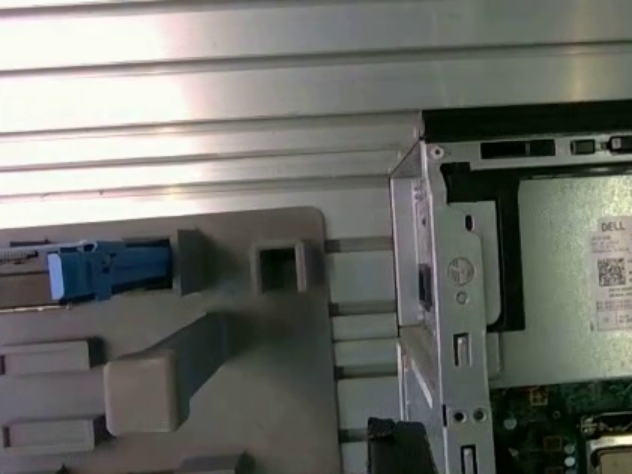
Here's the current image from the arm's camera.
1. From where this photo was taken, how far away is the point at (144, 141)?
About 38.3 cm from the camera.
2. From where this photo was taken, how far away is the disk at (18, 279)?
About 22.7 cm from the camera.
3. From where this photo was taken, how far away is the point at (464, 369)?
About 20.1 cm from the camera.
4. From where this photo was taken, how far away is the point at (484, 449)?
About 20.0 cm from the camera.
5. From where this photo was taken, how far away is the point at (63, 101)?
About 38.5 cm from the camera.
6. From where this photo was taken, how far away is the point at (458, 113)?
About 20.3 cm from the camera.
